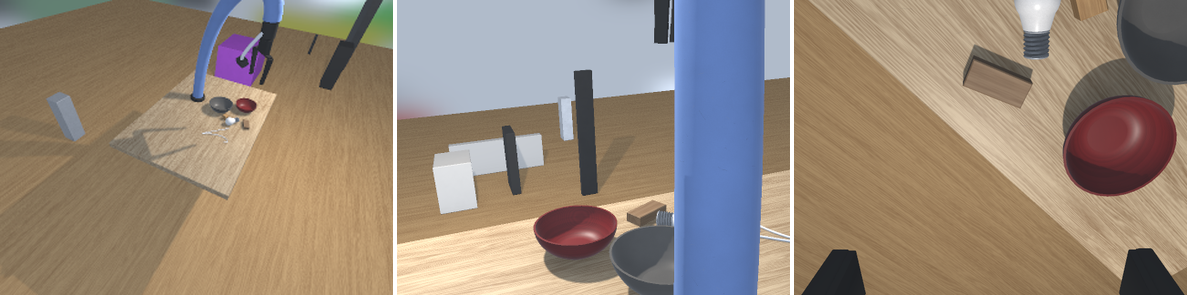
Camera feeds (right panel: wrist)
Please report the distance between the lens and the bulb near x=1037, y=25. [millimetres] Reply in plain English.
It's 315 mm away.
How far away does the spot at pixel x=898, y=283 sit from the point where this was shot? [millimetres] Reply in plain English.
The camera is 1444 mm from the spot at pixel x=898, y=283.
What's the distance from my viewpoint to the bowl near x=1118, y=145? [millimetres] Reply in plain English.
Depth: 417 mm.
When you look at this picture and think about how far things are from the camera, which would you say is nearer, the spot at pixel x=984, y=15 or the spot at pixel x=874, y=219? Reply in plain English.
The spot at pixel x=984, y=15 is closer.
Which of the two, the spot at pixel x=917, y=243 or the block near x=996, y=82, is further from the camera? Reply in plain English.
My answer is the spot at pixel x=917, y=243.
Compare the depth of the spot at pixel x=968, y=228 and the spot at pixel x=950, y=129; which is closer to the camera? Reply in plain English.
Should be the spot at pixel x=950, y=129.
What depth would a depth sensor at the camera report for the spot at pixel x=886, y=256? [millimetres] Reply in plain English.
About 1367 mm.
Tell me how far it is between the bowl near x=1118, y=145 and the bulb near x=1037, y=25. [millimetres] Reply in plain English.
Estimated: 187 mm.
